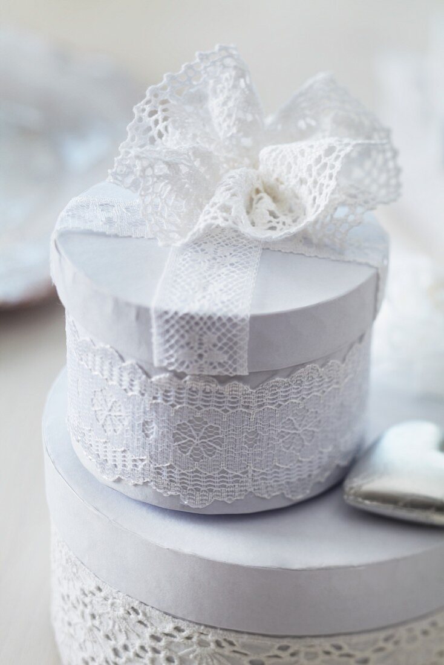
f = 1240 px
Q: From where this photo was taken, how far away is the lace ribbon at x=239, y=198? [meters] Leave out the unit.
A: 0.332
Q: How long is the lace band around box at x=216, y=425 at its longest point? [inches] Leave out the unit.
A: 3.1
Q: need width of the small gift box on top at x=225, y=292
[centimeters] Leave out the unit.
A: 8.7
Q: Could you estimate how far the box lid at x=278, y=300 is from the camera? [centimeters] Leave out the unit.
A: 31.8
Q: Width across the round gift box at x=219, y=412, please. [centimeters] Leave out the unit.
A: 8.1
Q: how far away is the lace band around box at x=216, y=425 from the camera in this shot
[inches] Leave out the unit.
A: 12.7
